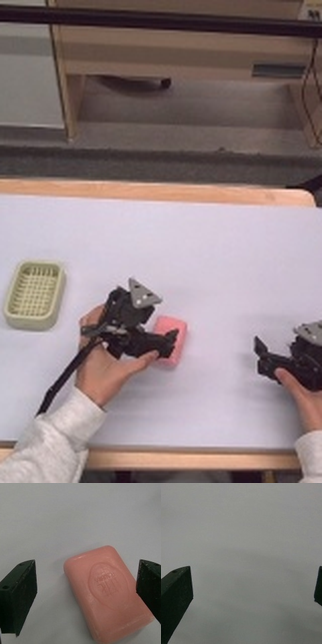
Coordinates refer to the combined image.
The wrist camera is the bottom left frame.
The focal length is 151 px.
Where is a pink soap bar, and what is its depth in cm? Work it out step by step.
Position in the image: (107, 595)
Edge pixels: (85, 552), (127, 635)
Size in the image = √((127 - 85)² + (635 - 552)²) = 93 px
True size ≈ 7.4 cm
Distance from the camera = focal length · true size / size in the image = 151 · 7.4 / 93 = 12.0 cm
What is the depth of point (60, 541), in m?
0.178
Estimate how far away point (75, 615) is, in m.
0.139
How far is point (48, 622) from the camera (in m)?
0.136
